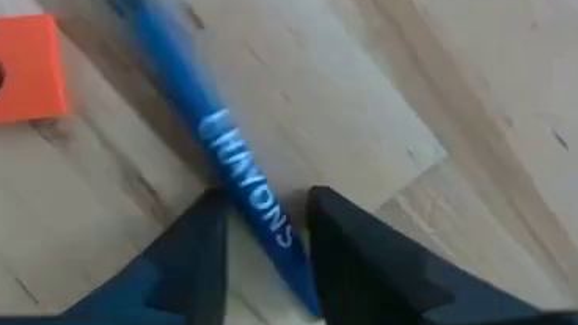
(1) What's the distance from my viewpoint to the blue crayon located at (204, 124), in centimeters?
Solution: 9.8 cm
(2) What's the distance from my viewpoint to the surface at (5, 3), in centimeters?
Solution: 8.8 cm
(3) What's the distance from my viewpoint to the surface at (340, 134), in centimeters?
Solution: 10.6 cm
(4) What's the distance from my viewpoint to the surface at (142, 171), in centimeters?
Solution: 10.1 cm
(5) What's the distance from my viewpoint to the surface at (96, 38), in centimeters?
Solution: 9.3 cm
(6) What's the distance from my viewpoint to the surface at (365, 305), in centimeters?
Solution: 8.0 cm
